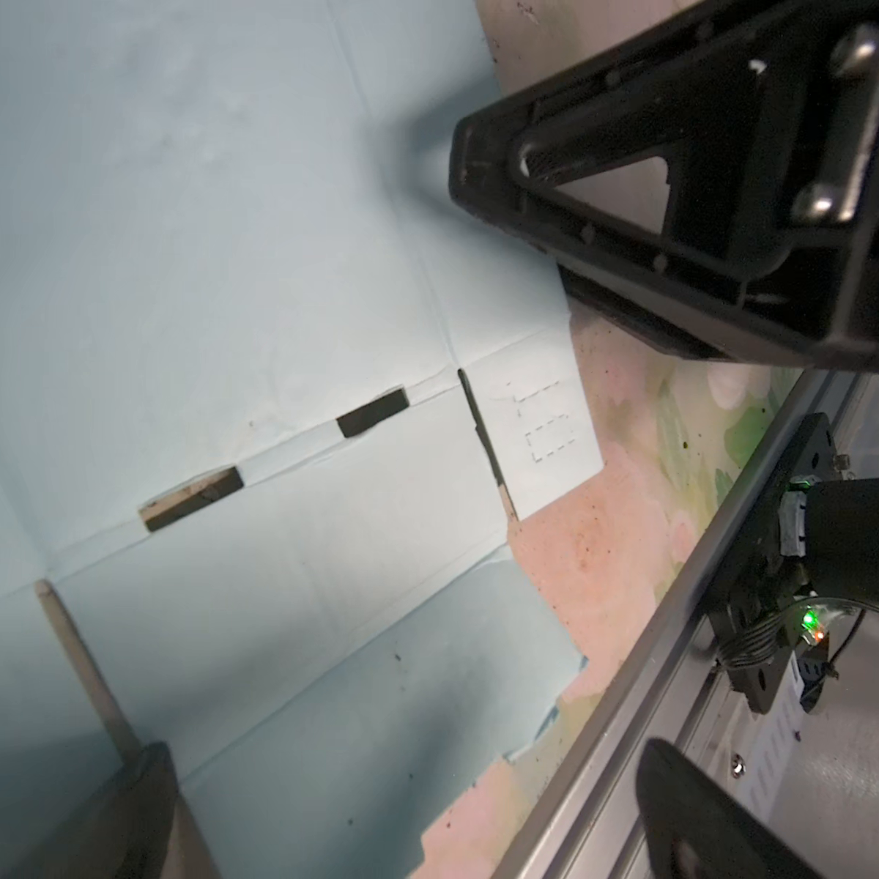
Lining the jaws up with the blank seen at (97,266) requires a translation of 0.06 m to the left and 0.08 m up.
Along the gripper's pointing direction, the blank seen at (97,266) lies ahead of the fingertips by 0.04 m.
